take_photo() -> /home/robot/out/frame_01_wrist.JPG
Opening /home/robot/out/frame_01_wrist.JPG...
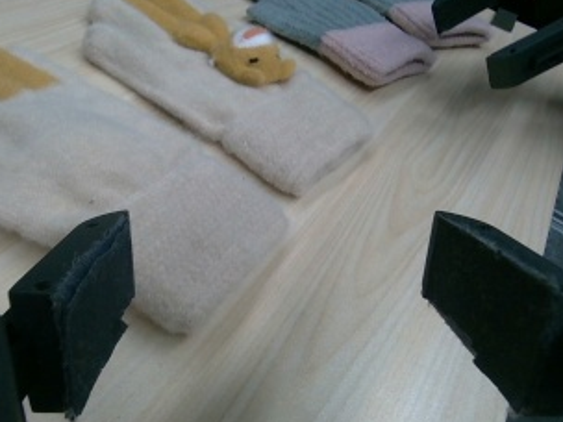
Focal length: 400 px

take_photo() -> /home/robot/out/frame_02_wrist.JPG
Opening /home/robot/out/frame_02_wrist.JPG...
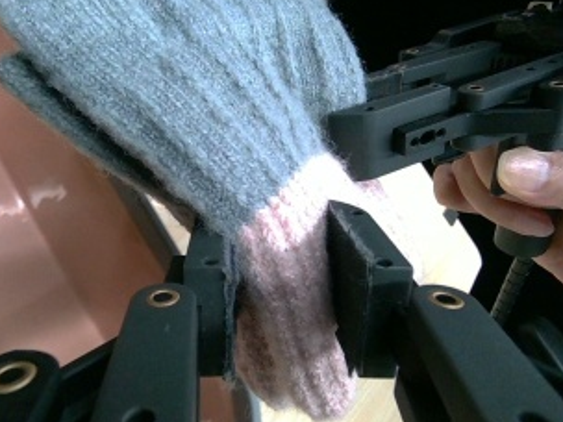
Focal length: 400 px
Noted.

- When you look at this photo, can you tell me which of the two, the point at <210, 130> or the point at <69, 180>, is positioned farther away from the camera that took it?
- The point at <69, 180>, by depth.
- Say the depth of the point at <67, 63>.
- 8.0 cm.
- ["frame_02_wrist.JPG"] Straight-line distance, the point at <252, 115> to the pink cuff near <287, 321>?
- Around 4.9 cm.
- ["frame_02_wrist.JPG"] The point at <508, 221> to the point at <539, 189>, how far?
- About 5.2 cm.
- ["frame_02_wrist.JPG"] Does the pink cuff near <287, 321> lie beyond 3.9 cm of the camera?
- yes
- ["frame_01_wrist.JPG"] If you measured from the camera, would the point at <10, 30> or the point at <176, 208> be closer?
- Pretty sure it's the point at <176, 208>.
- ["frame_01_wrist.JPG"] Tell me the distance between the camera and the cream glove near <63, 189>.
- It's roughly 15.1 cm from the lens.
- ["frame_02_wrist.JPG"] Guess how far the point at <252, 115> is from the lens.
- The point at <252, 115> sits about 9.8 cm away.
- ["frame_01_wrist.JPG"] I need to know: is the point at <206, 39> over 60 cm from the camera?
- no
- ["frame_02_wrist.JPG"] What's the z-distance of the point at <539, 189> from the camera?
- That's 16.8 cm.
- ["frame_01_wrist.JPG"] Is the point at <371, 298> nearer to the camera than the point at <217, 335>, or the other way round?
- Should be the point at <217, 335>.
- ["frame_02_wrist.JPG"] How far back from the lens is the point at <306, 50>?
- Roughly 12.1 cm from the viewpoint.
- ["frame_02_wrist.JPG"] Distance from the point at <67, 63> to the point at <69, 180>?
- Just about 12.2 cm.
